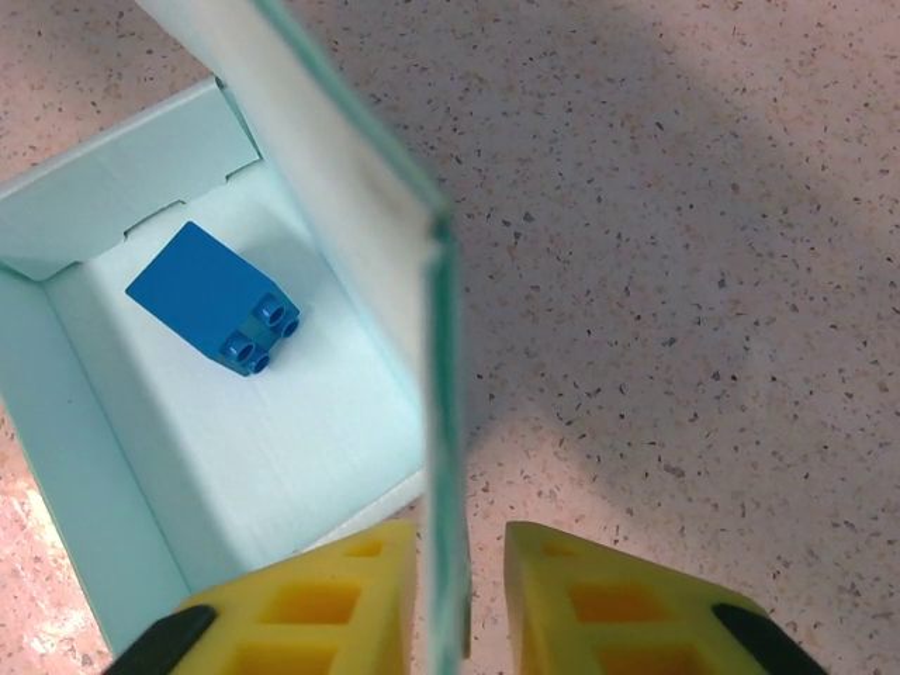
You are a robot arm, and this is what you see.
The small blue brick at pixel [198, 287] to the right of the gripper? no
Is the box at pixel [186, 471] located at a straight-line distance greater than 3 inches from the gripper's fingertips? yes
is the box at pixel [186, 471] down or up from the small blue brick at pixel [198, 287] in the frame down
